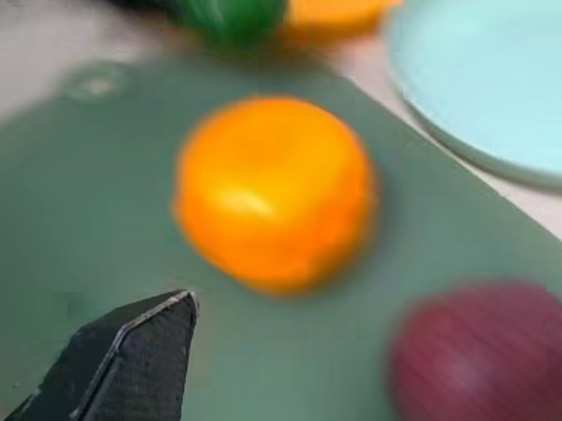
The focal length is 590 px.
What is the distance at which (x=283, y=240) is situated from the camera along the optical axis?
196 mm

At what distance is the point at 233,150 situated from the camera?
210 mm

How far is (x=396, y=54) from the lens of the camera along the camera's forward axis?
32.4 cm

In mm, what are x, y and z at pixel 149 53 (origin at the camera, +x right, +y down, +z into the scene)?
(-74, -89, 357)

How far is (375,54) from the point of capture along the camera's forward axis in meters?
0.34

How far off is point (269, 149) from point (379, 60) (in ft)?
0.51

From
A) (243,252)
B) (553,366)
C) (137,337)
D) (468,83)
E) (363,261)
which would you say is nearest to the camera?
(137,337)

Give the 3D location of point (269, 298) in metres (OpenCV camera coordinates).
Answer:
(-0.004, 0.035, 0.233)

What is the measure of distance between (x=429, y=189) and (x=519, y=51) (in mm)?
122

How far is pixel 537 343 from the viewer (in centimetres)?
15.2

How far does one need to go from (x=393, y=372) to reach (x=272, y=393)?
2.19 inches

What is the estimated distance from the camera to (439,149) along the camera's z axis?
285 mm

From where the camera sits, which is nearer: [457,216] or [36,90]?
[457,216]

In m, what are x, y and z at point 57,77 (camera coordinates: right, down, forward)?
(-0.122, -0.072, 0.348)

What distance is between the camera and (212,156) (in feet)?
0.69

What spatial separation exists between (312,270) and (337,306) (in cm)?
3.0

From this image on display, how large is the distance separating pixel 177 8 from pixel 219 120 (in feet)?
0.41

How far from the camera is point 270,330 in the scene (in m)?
0.22

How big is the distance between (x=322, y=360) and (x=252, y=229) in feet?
0.19

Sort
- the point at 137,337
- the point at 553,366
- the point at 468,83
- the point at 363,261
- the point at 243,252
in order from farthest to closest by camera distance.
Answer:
the point at 468,83
the point at 363,261
the point at 243,252
the point at 553,366
the point at 137,337

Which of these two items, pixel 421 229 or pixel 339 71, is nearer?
pixel 421 229

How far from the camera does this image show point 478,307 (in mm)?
162
